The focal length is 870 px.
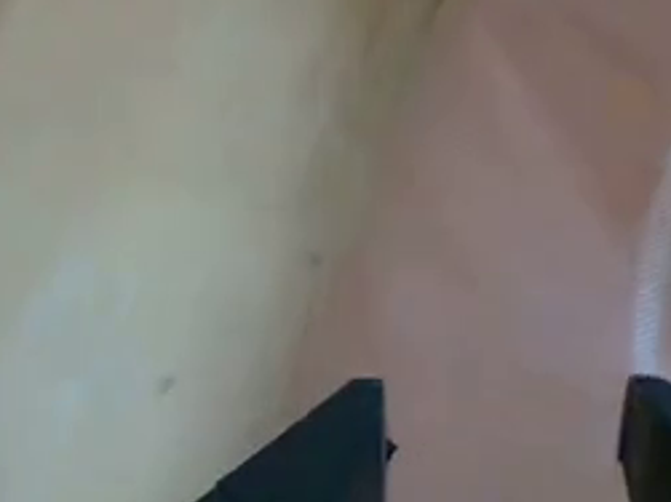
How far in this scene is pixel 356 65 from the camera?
209mm

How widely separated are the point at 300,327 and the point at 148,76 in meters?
0.069

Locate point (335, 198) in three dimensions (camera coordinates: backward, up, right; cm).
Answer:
(-19.7, 1.2, 0.0)

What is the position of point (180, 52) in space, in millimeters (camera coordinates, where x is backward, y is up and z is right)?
(-206, 46, -36)

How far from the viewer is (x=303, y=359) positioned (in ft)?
0.608

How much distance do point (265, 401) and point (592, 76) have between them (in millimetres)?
112

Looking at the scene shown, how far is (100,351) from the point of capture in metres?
0.183

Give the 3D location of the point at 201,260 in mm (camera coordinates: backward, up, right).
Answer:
(-191, -2, -29)

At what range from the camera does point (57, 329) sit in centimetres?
18.4

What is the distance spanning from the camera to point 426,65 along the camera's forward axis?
0.686ft

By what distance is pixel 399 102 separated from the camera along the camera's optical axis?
20.6 cm

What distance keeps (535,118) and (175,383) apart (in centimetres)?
10.4

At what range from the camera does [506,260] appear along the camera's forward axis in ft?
0.644

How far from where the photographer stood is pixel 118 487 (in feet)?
0.575

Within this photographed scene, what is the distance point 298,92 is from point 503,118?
0.162ft

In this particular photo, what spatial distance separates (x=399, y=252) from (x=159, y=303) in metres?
0.053

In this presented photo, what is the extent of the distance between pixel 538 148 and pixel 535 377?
0.182 feet

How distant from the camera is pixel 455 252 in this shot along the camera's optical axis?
0.196 metres
